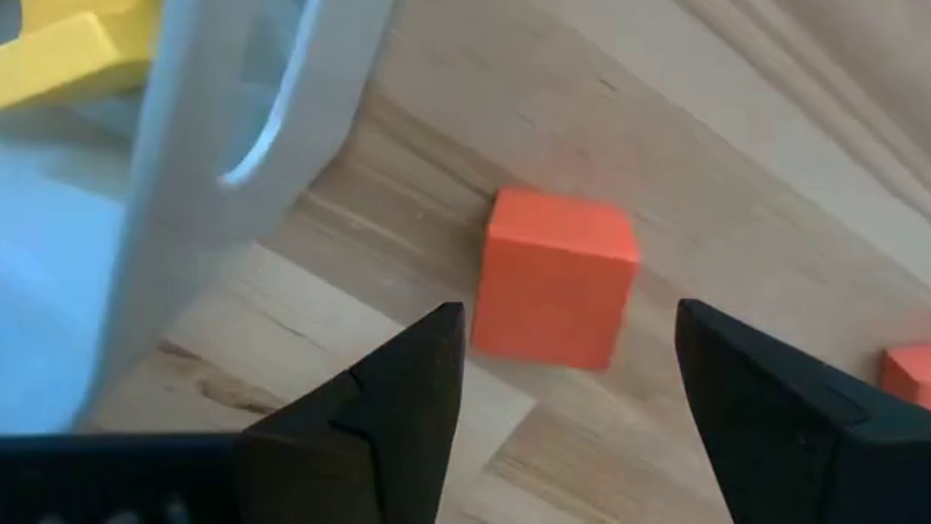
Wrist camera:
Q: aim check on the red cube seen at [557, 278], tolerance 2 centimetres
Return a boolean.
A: true
